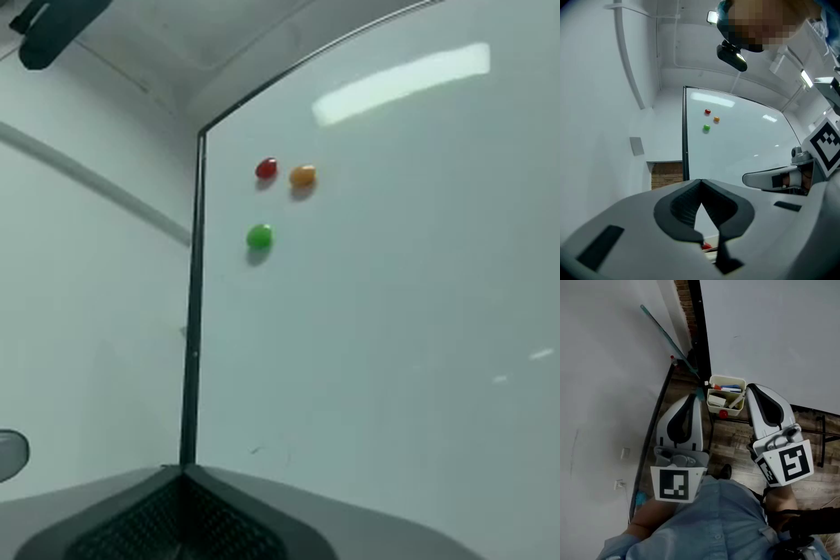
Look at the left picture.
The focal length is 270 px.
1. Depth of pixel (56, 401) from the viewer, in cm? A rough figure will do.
Estimated at 54 cm.
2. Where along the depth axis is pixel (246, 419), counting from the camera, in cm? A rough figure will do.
The depth is 20 cm.
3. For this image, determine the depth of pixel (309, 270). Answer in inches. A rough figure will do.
Around 10 in.
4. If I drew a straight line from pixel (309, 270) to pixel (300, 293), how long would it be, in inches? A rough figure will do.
approx 1 in
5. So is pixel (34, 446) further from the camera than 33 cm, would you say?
Yes.
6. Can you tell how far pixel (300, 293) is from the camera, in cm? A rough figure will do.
Somewhere near 24 cm.
